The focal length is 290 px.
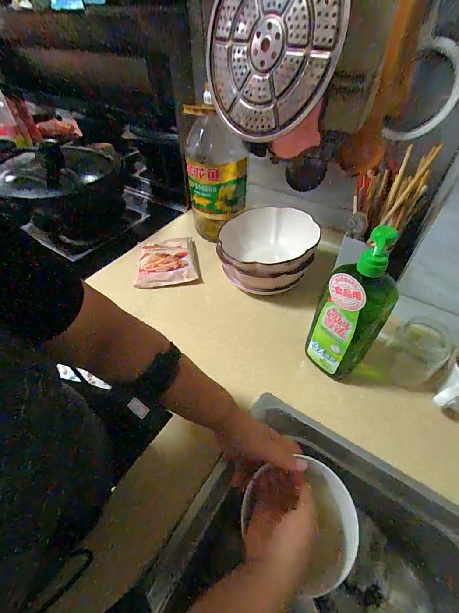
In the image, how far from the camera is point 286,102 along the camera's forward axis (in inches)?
18.83

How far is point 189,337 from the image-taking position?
66.5 cm

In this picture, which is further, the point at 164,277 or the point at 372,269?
the point at 164,277

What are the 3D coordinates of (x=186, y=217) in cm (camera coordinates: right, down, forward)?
(-12.3, -25.7, 82.2)

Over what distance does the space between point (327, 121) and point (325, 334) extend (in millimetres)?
393

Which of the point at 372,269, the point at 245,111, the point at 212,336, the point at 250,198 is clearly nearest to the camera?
the point at 372,269

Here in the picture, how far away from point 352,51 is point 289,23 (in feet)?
0.38

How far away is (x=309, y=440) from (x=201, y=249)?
21.46 inches

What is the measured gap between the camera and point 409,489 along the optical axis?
40.5 centimetres

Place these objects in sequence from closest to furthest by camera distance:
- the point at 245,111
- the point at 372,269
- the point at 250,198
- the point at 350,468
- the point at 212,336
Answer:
the point at 372,269 → the point at 350,468 → the point at 245,111 → the point at 212,336 → the point at 250,198

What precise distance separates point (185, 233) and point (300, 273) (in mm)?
386

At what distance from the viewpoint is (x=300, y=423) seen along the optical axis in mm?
471

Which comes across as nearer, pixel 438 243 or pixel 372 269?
pixel 372 269

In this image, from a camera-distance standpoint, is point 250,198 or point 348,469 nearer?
point 348,469

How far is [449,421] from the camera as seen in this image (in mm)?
476

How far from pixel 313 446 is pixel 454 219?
0.41 m

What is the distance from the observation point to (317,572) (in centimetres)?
32.5

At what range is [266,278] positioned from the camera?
610mm

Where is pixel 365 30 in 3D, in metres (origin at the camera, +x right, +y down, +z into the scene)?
(0.173, -0.349, 0.361)

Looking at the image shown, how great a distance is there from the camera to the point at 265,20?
45.1 cm

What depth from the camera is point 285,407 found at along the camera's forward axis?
0.48 meters

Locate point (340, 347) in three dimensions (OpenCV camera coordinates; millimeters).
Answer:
(178, 66, 457)

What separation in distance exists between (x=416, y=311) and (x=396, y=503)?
1.025 ft
